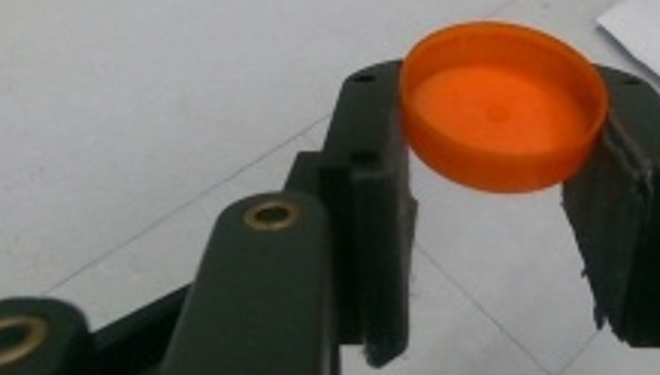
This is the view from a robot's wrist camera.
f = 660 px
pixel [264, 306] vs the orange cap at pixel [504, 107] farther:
the orange cap at pixel [504, 107]
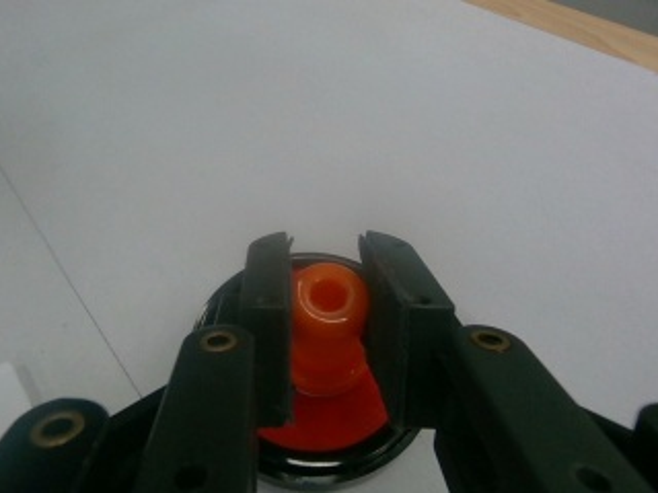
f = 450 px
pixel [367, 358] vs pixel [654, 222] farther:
pixel [654, 222]
